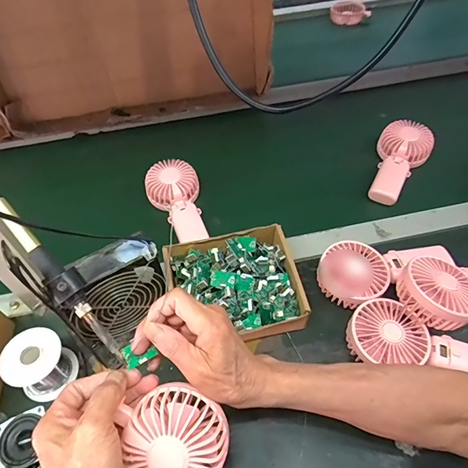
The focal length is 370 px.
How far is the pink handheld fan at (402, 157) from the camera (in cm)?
63.1
